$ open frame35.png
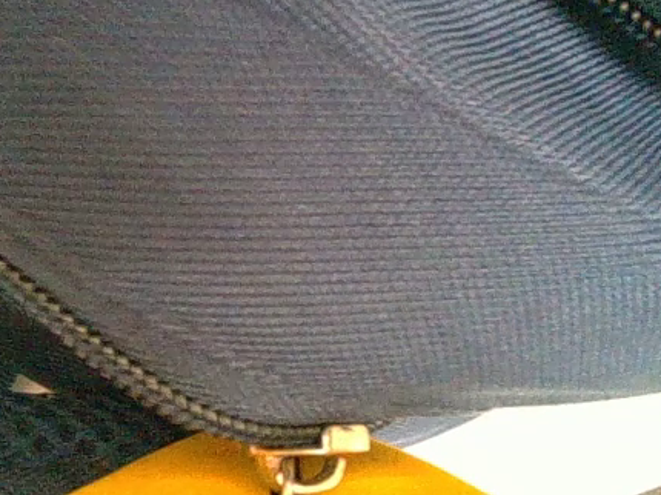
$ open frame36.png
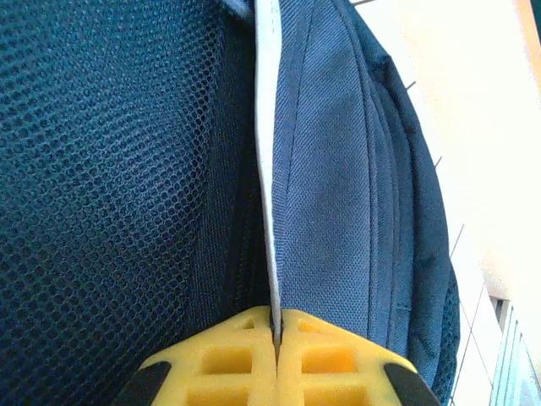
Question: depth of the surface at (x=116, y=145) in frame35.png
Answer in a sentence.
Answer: The camera is 0.064m from the surface at (x=116, y=145) in frame35.png.

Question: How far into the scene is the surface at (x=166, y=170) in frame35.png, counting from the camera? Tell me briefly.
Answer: About 0.065m.

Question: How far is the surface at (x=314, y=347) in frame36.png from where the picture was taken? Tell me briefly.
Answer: Roughly 0.071m from the viewpoint.

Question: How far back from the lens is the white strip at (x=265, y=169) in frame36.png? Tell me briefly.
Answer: Estimated at 0.087m.

